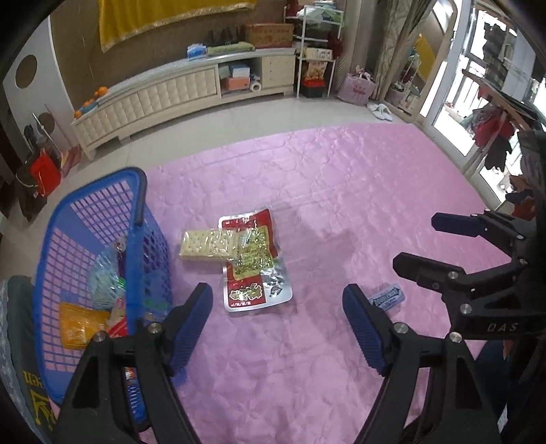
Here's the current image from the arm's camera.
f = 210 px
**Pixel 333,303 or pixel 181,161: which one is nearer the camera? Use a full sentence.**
Of pixel 181,161 and pixel 333,303, the one nearer the lens is pixel 333,303.

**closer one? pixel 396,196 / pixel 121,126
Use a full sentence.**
Comparing how far pixel 396,196 and pixel 121,126 are from the camera, the nearer is pixel 396,196.

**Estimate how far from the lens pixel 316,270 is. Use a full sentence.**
Pixel 316,270 has a depth from the camera of 27.4 cm.

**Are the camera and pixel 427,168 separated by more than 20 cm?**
yes

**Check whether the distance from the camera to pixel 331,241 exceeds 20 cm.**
yes

